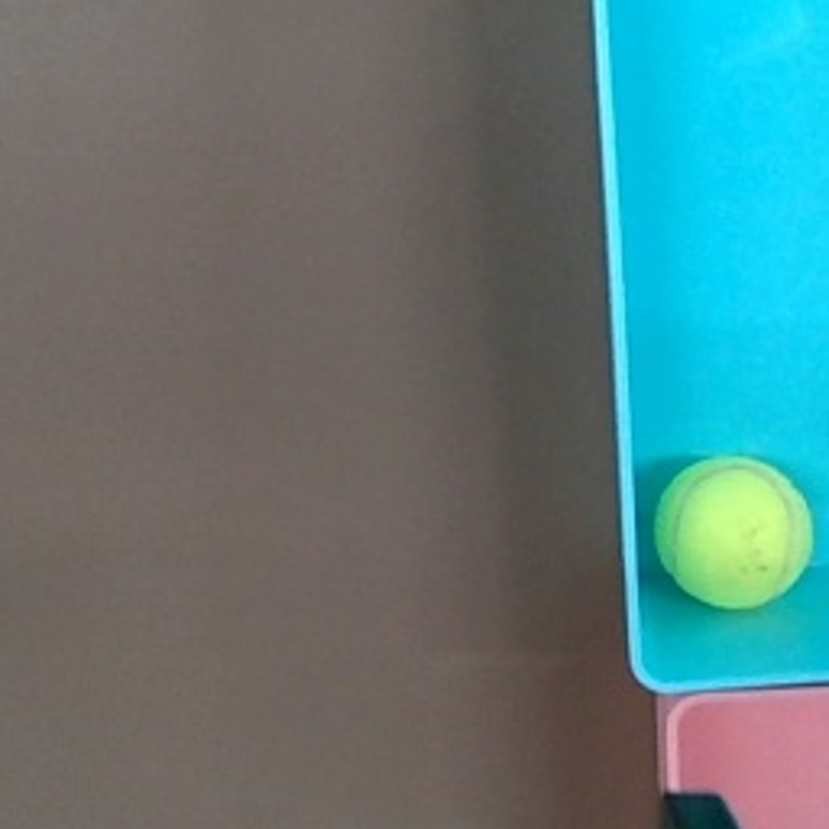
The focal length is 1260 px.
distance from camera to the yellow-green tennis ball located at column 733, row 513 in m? 0.527 m
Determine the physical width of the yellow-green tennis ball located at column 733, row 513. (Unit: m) 0.065 m
